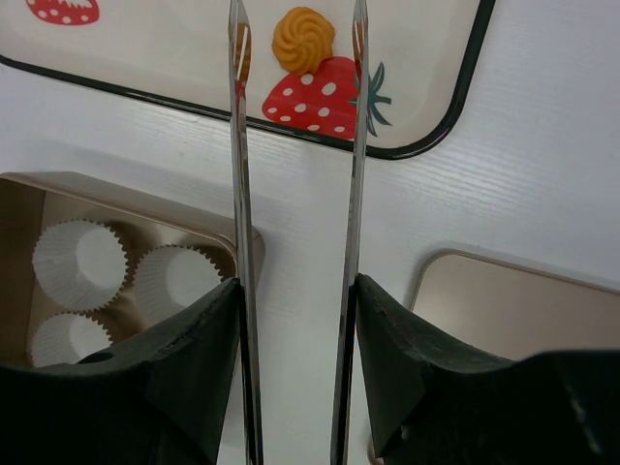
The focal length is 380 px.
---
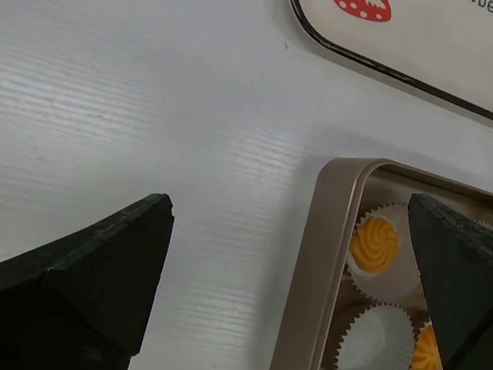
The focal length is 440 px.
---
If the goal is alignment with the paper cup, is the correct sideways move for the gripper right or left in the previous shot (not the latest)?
left

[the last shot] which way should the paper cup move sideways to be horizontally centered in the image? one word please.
left

